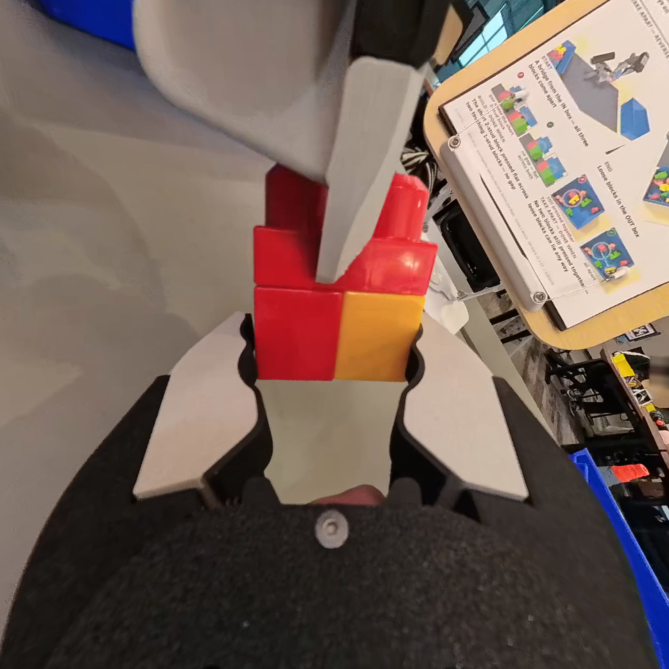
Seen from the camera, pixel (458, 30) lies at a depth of 192.1 centimeters.
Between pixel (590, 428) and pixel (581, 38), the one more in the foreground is pixel (581, 38).
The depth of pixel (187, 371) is 8.9 centimeters.
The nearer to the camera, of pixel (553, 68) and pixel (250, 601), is pixel (250, 601).
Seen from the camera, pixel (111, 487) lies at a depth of 5.9 centimeters.
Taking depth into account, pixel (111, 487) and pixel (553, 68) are 48.5 centimeters apart.
